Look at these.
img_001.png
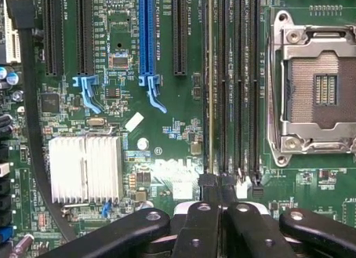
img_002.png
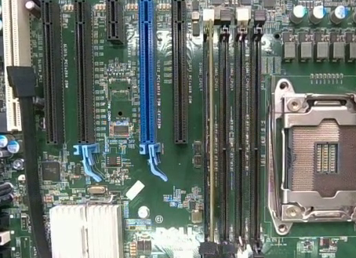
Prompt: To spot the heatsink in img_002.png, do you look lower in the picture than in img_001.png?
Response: yes

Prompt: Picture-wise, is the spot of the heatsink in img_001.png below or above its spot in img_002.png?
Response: above

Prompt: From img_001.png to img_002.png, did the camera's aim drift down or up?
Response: up

